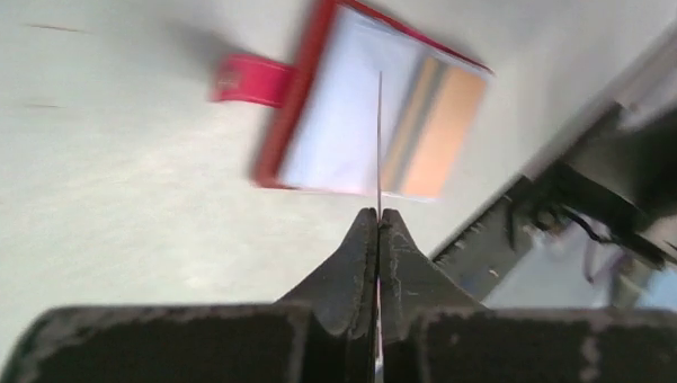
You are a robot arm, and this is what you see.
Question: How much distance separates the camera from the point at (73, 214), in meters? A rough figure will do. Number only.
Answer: 0.20

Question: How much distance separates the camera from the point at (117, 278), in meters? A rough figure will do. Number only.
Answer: 0.23

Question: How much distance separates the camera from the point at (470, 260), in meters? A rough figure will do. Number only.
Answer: 0.44

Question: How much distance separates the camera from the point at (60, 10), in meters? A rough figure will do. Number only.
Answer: 0.17

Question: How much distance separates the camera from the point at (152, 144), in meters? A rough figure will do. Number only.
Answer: 0.21

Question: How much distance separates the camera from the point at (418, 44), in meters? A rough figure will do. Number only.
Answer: 0.26

